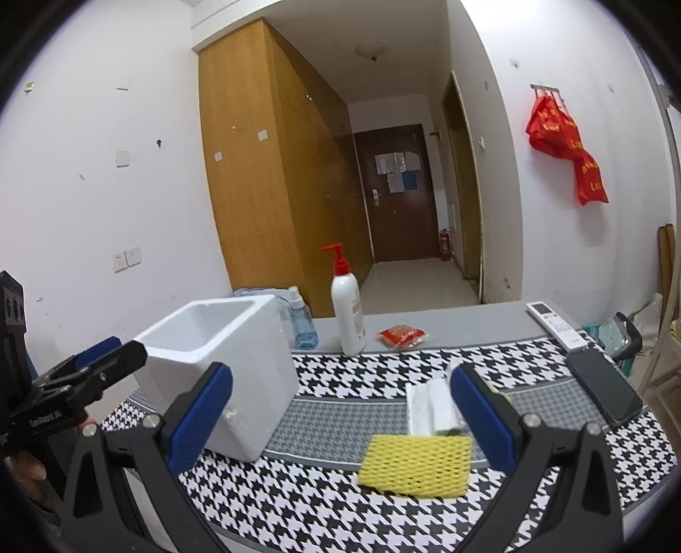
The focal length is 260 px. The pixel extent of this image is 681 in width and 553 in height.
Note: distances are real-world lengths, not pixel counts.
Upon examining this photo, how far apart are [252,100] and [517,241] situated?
1.785 meters

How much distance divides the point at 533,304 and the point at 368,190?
359.5cm

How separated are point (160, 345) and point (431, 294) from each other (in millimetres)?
2539

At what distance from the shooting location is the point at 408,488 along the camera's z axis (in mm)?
192

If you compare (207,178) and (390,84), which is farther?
(390,84)

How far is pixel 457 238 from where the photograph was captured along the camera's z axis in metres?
2.999

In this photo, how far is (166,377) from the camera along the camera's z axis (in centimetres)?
23.0

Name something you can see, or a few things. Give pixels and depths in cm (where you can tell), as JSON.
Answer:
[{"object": "table", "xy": [447, 330], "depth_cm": 48.3}, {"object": "foam box", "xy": [238, 374], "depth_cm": 26.1}, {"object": "houndstooth cloth", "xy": [341, 502], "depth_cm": 20.1}, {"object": "phone", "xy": [605, 394]}, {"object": "yellow net", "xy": [415, 466]}, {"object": "pump bottle", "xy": [348, 309], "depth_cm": 43.7}]

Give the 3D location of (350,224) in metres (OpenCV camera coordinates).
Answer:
(0.099, -0.724, 2.845)

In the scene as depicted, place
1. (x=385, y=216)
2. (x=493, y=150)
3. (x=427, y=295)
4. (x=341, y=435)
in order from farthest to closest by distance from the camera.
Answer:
(x=385, y=216)
(x=427, y=295)
(x=493, y=150)
(x=341, y=435)

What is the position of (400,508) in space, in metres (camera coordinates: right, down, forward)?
(0.057, 0.213, 0.181)

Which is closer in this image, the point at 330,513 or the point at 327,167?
the point at 330,513

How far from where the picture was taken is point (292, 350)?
52.4 centimetres

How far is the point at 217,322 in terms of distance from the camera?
38.7cm

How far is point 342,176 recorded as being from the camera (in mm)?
2696

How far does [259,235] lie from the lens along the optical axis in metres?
1.575

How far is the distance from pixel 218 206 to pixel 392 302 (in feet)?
5.868

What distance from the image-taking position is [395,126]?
10.695 ft
